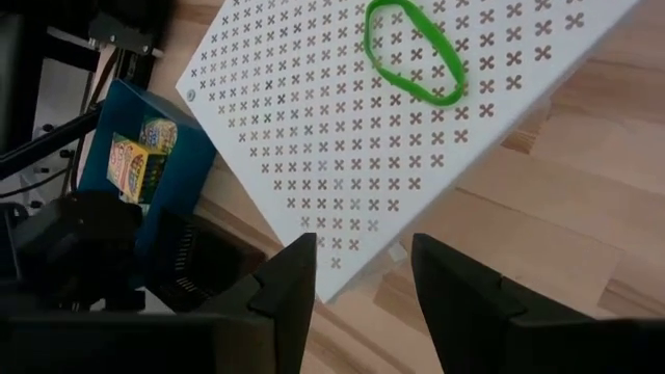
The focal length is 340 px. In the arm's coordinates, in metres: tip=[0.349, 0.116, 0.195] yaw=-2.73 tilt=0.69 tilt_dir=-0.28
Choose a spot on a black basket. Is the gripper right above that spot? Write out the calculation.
Black basket: pixel (204, 259)
Spot straight below the gripper: (479, 224)
Gap right in the image ≈ -0.334 m
Gap up in the image ≈ -0.054 m
Image right, in the arm's axes = (cos(yaw), sin(yaw)) = (cos(-2.73), sin(-2.73)) = (-0.916, -0.400)
Image up, in the arm's axes = (-sin(yaw), cos(yaw)) = (0.400, -0.916)
Move = gap right * image right + gap up * image up = -0.334 * (-0.916, -0.400) + (-0.054) * (0.400, -0.916) = (0.284, 0.183) m
Goal = tip + move = (0.349, 0.116) + (0.284, 0.183) = (0.633, 0.299) m
Length of the move = sqrt(0.284^2 + 0.183^2) = 0.338 m
Lined up (within 0.02 m)? 0.338 >= 0.02, so no
